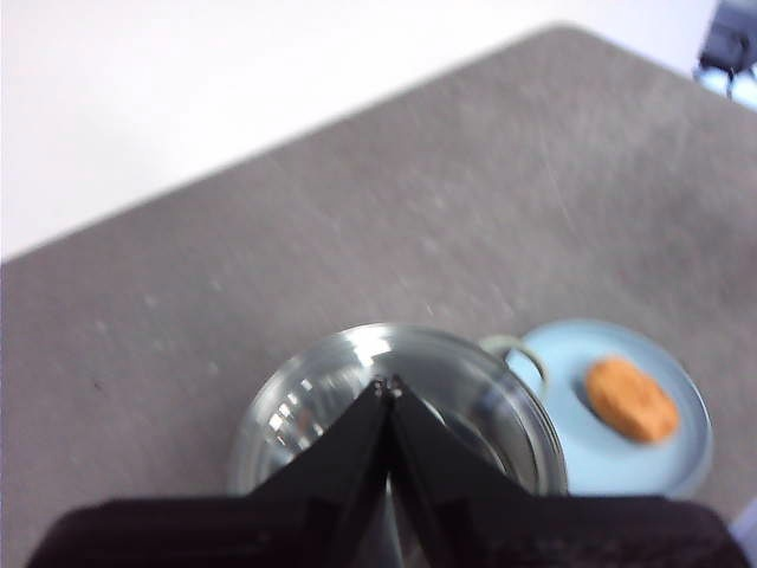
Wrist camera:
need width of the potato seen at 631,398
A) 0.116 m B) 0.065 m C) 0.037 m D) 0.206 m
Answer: B) 0.065 m
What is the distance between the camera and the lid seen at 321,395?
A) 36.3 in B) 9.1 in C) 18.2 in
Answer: C) 18.2 in
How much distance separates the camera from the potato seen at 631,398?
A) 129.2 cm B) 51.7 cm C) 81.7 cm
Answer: B) 51.7 cm
